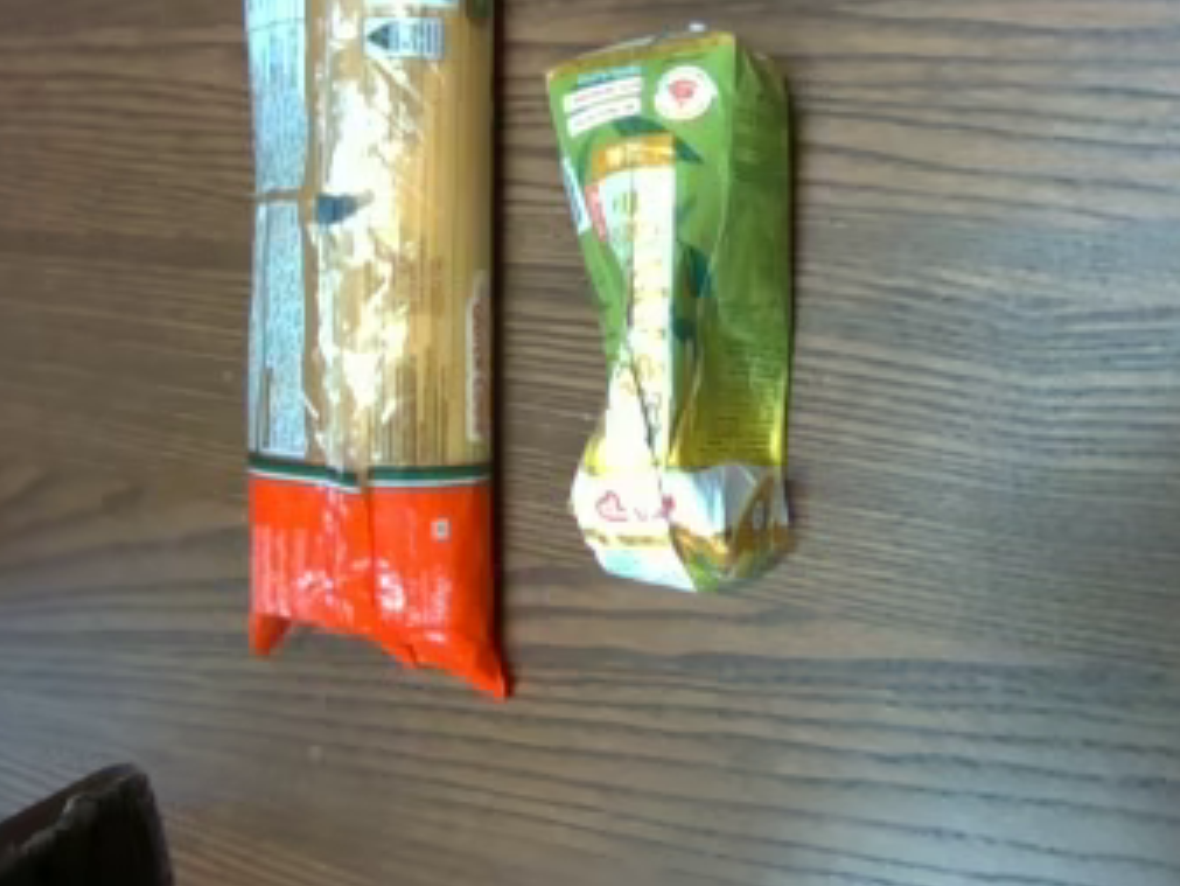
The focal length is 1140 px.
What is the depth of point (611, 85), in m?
0.282
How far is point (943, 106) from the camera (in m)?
0.291
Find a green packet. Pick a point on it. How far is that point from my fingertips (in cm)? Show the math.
Where the fingertips would meet: at (704, 835), depth ≈ 9.5 cm
Green packet: at (667, 103), depth ≈ 27.5 cm
Forward = object depth - fingertip depth = 27.5 - 9.5 = 18.0 cm
Right of the fingertips ≈ -1.0 cm
Down from the fingertips ≈ -11.1 cm
Total distance = sqrt(forward^2 + right^2 + down^2) = sqrt(18.0^2 + (-1.0)^2 + (-11.1)^2) = 21.2 cm
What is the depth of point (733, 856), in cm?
33.0
